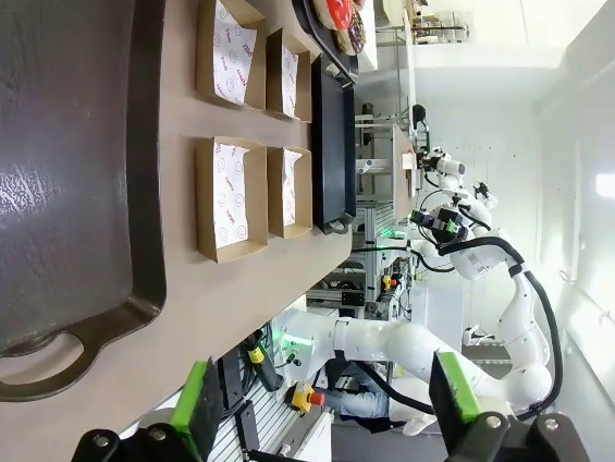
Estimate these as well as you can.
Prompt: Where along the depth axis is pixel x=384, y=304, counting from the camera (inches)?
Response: 104.3 inches

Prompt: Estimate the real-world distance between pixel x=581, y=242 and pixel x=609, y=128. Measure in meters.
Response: 1.141 meters

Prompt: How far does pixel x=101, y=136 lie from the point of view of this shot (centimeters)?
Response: 29.9 centimeters

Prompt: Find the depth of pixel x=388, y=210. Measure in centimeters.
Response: 280.3 centimeters

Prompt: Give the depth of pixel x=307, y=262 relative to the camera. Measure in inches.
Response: 31.1 inches

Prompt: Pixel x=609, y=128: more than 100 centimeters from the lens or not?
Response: Yes

